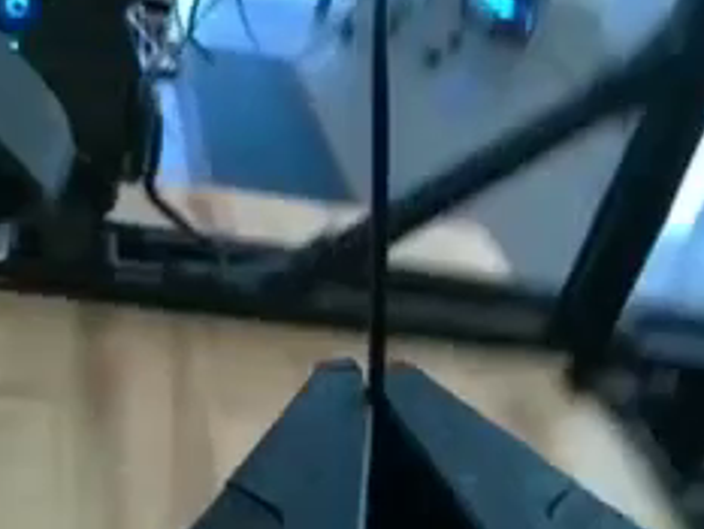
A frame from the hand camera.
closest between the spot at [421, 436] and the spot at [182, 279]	the spot at [421, 436]
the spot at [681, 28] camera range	582 millimetres
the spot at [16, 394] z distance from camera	510 millimetres
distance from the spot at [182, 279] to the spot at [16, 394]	141 millimetres
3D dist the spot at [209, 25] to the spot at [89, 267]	3008 millimetres
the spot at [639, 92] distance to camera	595 millimetres
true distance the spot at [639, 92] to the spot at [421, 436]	548 millimetres
